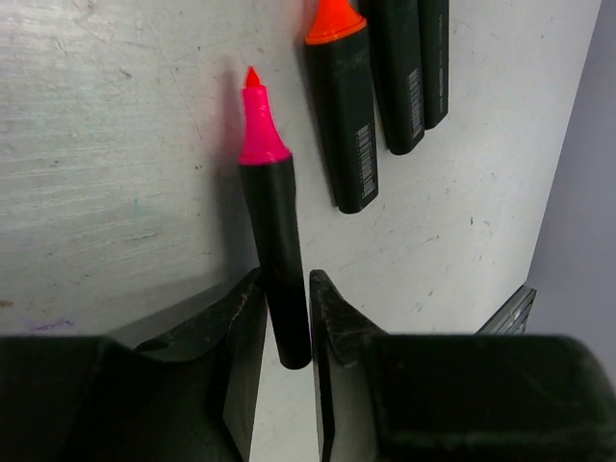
To reach the orange cap at pixel <337, 21>, the hand has to go right.
Measured along the approach axis, the fingertips are short of the orange cap at pixel <337, 21> by 5.4 cm.
